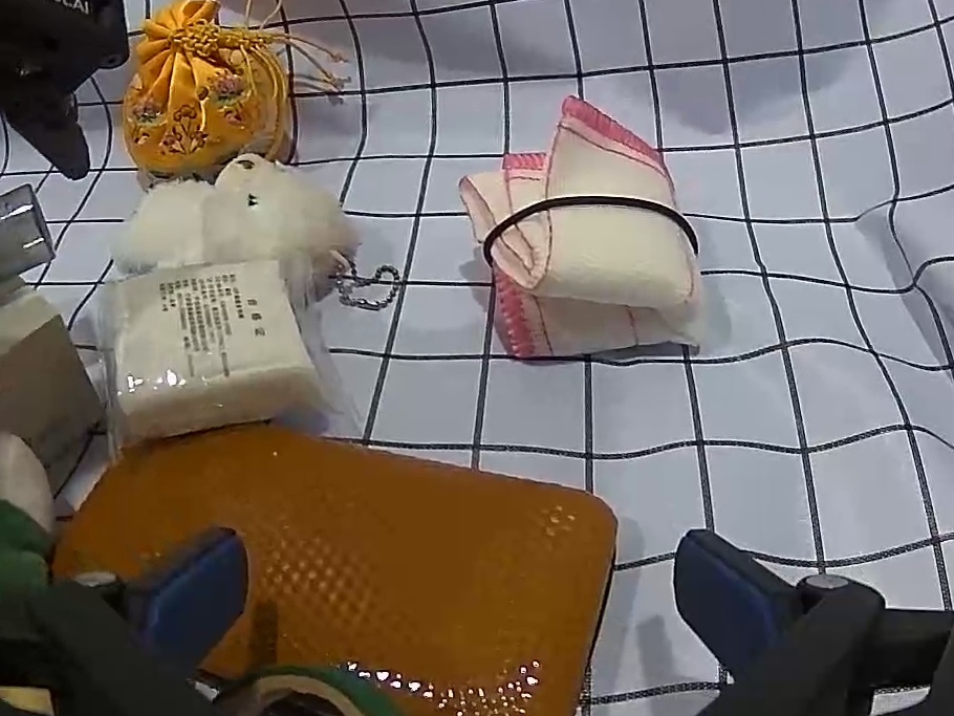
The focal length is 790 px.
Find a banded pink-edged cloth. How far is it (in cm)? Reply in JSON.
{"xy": [584, 257], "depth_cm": 23.5}
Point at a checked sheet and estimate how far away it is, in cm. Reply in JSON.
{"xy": [865, 25], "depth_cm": 29.0}
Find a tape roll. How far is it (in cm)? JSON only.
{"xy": [330, 697], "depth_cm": 14.8}
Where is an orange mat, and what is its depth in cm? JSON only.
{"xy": [383, 560], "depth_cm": 19.1}
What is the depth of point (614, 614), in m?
0.188
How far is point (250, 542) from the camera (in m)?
0.196
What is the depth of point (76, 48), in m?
0.156
